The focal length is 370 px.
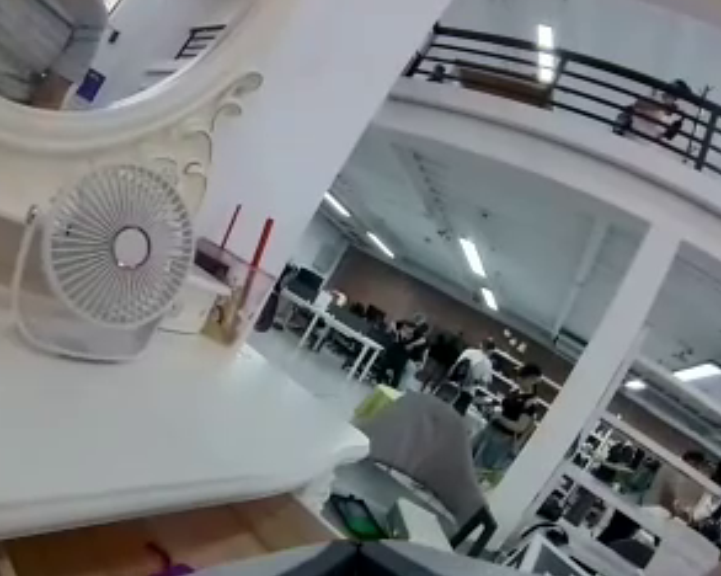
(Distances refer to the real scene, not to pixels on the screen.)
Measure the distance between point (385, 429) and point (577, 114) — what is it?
123.28 inches

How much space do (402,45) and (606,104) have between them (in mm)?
2904

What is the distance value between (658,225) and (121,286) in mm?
2911

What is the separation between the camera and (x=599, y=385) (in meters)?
2.050

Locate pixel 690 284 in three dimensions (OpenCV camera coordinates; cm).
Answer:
(272.3, -14.9, 253.4)

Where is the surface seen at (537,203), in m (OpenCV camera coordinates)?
(1.561, -0.793, 3.177)

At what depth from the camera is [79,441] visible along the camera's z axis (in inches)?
7.92

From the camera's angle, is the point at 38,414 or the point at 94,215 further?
the point at 94,215

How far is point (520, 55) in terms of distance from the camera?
322.4 centimetres

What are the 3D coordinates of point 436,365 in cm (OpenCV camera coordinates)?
(91.1, 90.4, 428.3)

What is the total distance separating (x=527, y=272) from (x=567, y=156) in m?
2.008

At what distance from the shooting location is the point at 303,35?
0.636 meters

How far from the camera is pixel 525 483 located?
6.794 feet

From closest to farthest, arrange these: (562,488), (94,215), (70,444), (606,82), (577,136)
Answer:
(70,444) < (94,215) < (562,488) < (577,136) < (606,82)

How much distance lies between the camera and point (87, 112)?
1.359ft

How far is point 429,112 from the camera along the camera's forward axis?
10.573ft

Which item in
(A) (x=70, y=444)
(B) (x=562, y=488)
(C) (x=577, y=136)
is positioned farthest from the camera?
(C) (x=577, y=136)

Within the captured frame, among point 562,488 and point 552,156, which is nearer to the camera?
point 562,488

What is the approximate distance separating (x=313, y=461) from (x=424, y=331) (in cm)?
419.0

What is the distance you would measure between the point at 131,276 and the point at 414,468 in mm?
1082

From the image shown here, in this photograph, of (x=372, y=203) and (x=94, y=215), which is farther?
(x=372, y=203)

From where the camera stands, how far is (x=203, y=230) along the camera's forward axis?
0.645 m

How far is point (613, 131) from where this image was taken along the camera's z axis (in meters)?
2.684
